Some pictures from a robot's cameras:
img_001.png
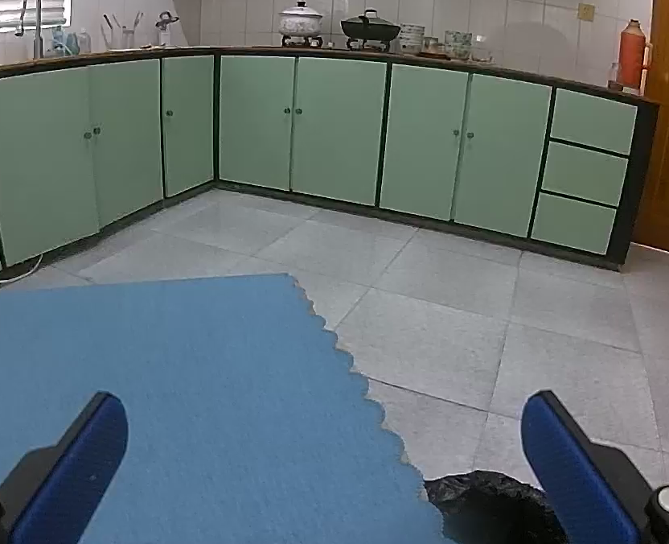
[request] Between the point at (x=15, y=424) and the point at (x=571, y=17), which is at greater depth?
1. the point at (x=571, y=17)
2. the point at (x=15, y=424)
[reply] 1.
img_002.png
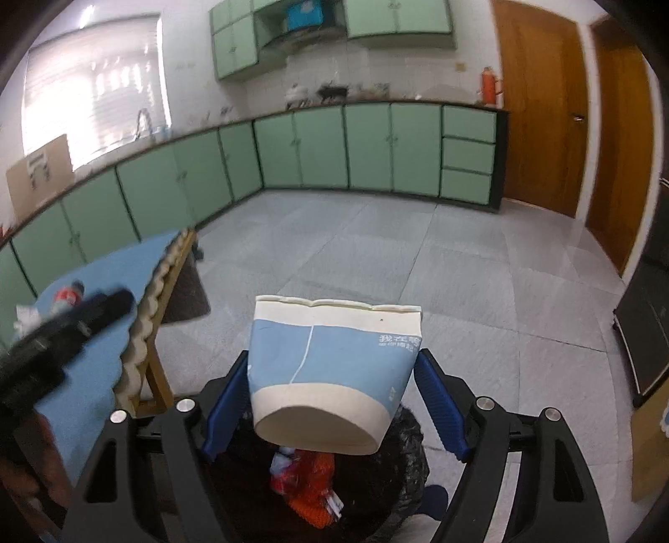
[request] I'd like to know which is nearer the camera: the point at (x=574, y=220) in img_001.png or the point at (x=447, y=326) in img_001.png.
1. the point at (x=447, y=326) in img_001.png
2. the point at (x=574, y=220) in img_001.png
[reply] 1.
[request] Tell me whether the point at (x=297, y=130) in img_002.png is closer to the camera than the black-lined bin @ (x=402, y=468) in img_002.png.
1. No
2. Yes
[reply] 1.
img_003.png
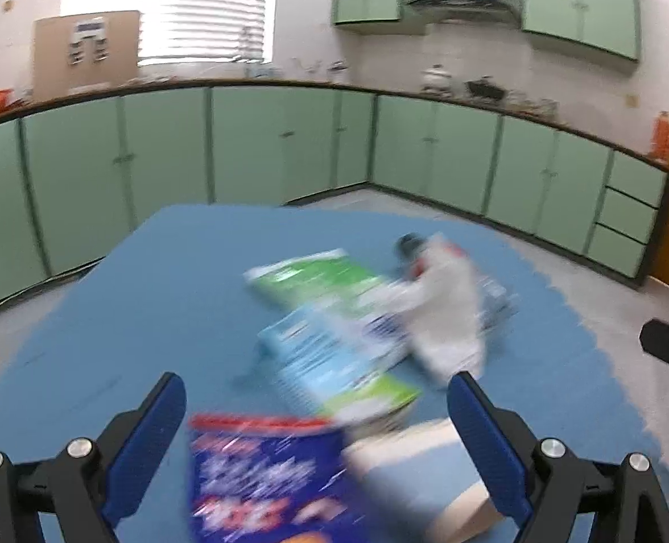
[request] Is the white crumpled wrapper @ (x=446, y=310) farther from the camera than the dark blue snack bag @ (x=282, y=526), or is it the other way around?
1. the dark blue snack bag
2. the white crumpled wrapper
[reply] 2.
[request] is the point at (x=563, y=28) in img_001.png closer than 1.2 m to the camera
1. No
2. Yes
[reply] 1.
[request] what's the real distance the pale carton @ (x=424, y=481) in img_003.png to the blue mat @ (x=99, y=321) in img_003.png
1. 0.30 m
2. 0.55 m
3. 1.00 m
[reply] 1.
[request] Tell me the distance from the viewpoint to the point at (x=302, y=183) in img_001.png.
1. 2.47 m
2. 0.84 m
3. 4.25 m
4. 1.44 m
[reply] 1.
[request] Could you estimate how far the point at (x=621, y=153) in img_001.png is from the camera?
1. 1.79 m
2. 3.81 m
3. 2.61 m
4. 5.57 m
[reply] 1.
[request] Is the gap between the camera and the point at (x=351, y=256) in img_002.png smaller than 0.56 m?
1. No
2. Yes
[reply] 1.
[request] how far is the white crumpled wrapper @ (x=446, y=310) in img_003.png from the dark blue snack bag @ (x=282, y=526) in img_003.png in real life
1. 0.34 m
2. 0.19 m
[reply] 2.
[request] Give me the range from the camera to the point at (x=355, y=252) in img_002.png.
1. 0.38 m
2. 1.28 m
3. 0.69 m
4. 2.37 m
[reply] 2.
